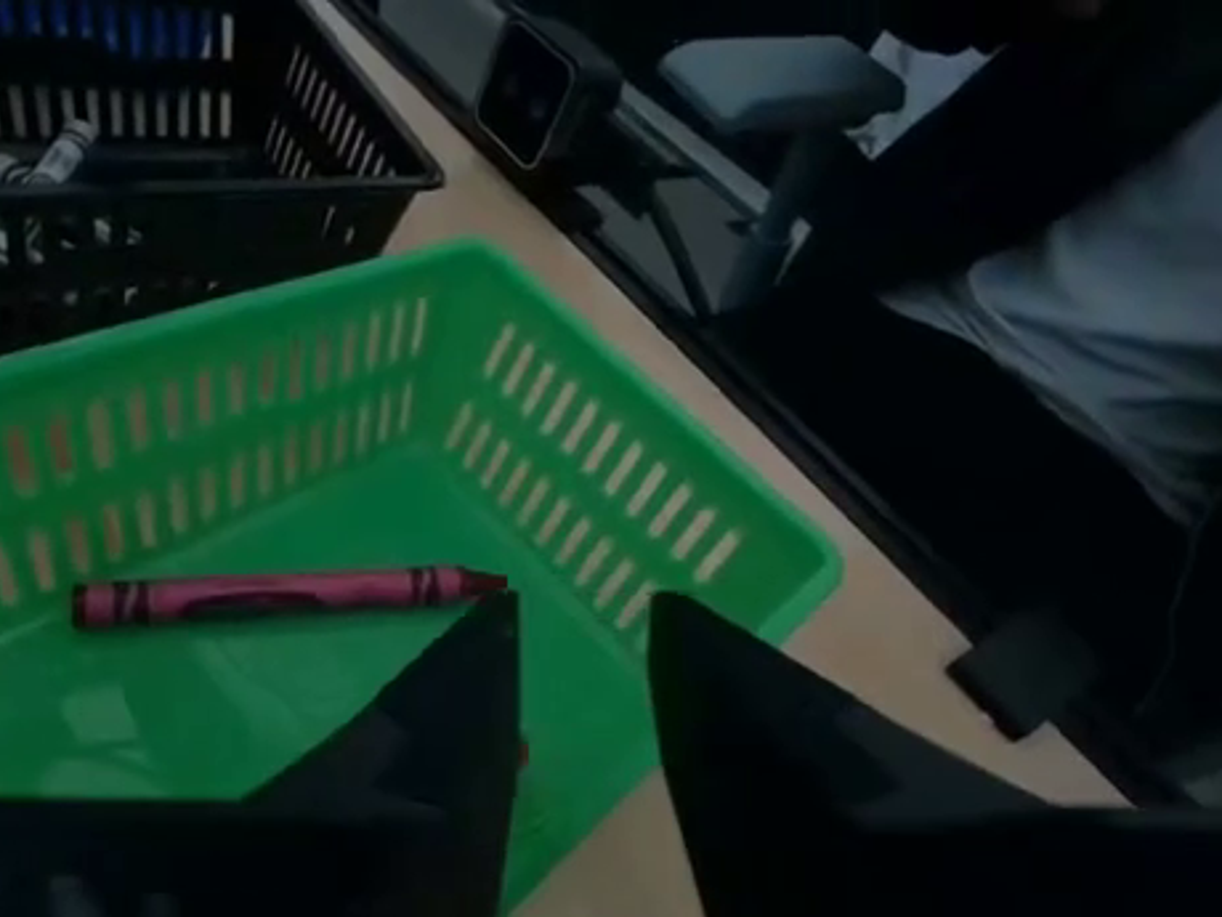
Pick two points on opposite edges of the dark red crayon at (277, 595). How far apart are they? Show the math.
Real span ≈ 9.3 cm
Opposite edges: (72, 607), (507, 582)
Span in the image = √((507 - 72)² + (607 - 582)²) = 436 px
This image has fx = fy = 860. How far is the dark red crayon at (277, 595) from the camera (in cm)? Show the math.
Distance = focal length × real span / span in the image = 860 × 9.3 / 436 = 18.3 cm
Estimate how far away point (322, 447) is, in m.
0.20
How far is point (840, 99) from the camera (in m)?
0.75
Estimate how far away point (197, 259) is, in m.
0.21
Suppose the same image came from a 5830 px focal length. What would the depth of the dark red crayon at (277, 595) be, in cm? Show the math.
Distance = focal length × real span / span in the image = 5830 × 9.3 / 436 = 124.4 cm
